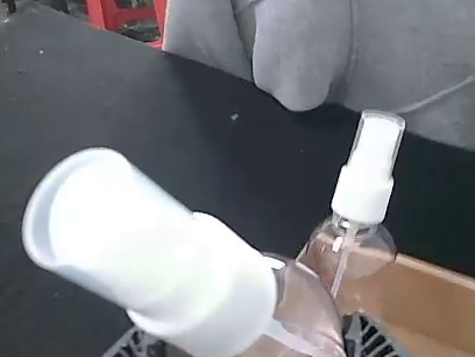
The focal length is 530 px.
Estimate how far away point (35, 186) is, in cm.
38.6
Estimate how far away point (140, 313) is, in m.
0.095
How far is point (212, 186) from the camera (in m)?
0.380
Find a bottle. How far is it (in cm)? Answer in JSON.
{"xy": [248, 322], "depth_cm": 10.6}
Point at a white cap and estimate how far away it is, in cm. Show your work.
Pixel: (362, 193)
Endpoints: (355, 220), (384, 113)
Apparent span = √((384 − 355)² + (220 − 113)²) = 111 px
Real span ≈ 4.5 cm
Distance = focal length × real span ÷ apparent span = 530 × 4.5 ÷ 111 = 21.5 cm
